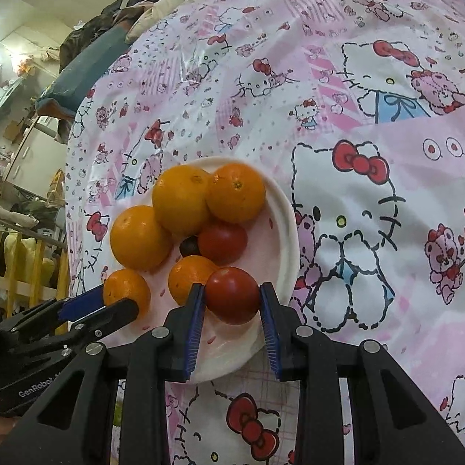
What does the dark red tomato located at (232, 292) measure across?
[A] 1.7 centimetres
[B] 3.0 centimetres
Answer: [B] 3.0 centimetres
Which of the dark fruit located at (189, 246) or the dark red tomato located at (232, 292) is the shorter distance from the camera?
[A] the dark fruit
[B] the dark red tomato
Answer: [B] the dark red tomato
